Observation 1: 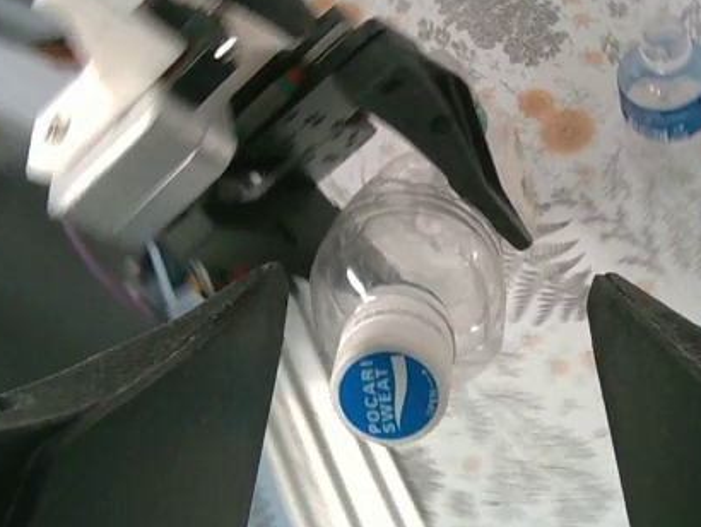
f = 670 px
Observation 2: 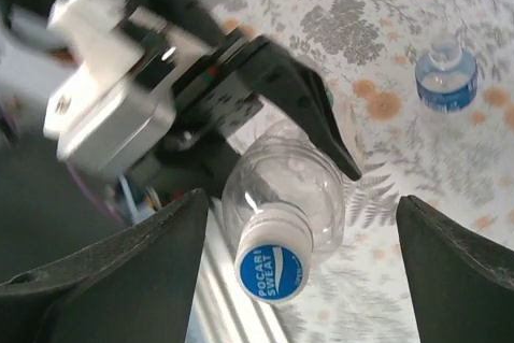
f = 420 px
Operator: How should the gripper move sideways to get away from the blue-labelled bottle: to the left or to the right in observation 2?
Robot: Left.
